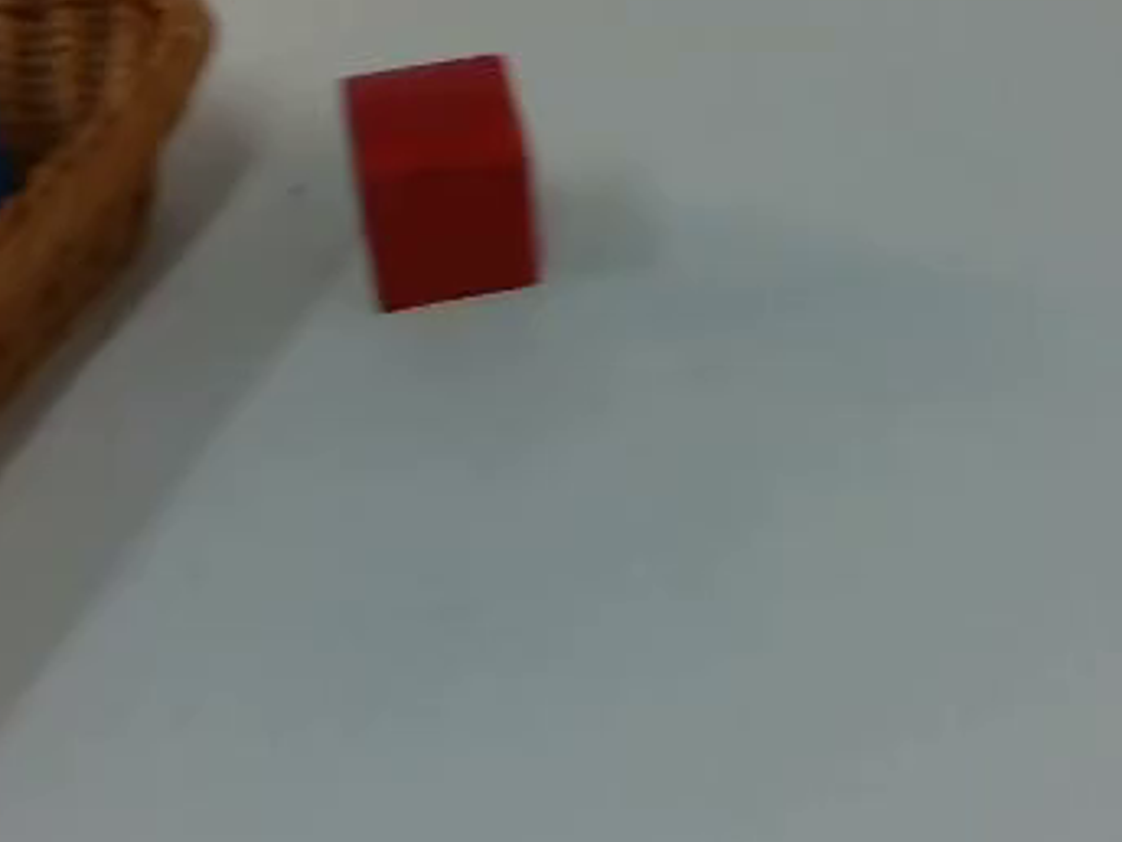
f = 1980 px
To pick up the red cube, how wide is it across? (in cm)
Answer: Close to 4.8 centimetres.
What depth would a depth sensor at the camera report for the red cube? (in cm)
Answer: Approximately 56.4 centimetres.
